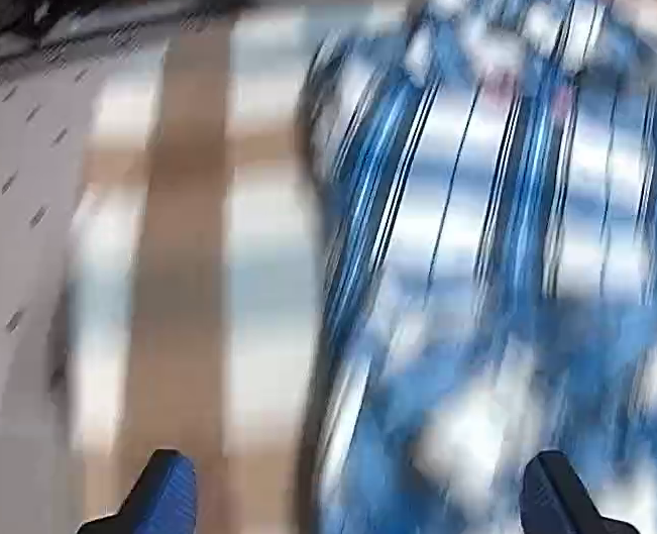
Q: does the camera sit more than 100 inches from the point at column 71, row 62
Options: Yes | No
A: No
Q: does the camera sit more than 9.3 inches from the point at column 352, row 181
Options: Yes | No
A: Yes
Q: does the camera sit more than 10 inches from the point at column 391, row 89
Options: Yes | No
A: Yes
Q: does the camera sit more than 34 inches from the point at column 209, row 226
Options: No | Yes
A: No
